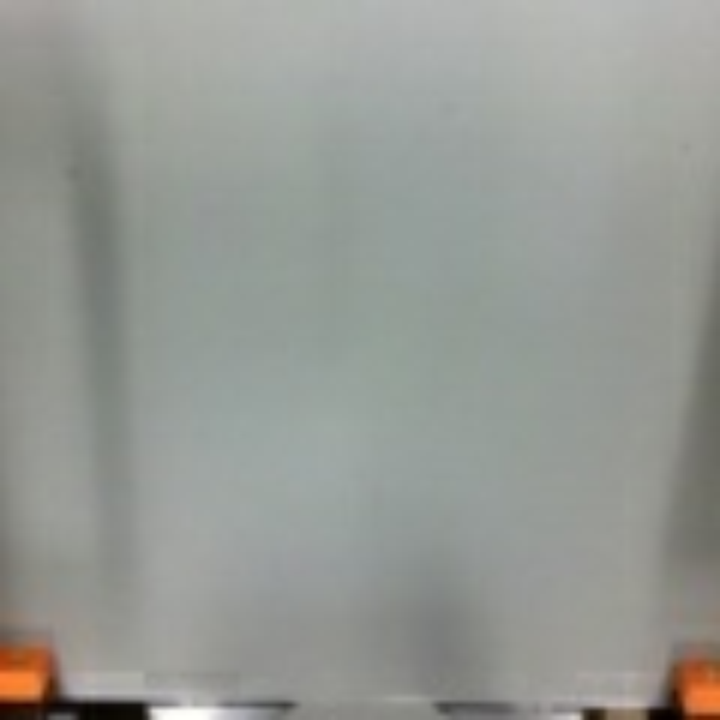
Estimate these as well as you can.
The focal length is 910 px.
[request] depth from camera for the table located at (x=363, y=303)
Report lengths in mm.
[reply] 326
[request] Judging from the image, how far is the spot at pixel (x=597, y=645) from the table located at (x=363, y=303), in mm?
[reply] 172
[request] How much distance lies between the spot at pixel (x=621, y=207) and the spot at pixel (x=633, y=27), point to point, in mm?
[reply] 56
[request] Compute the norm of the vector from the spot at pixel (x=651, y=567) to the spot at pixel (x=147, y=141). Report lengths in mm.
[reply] 247
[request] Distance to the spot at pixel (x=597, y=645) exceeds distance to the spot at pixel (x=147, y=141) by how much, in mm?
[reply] 63
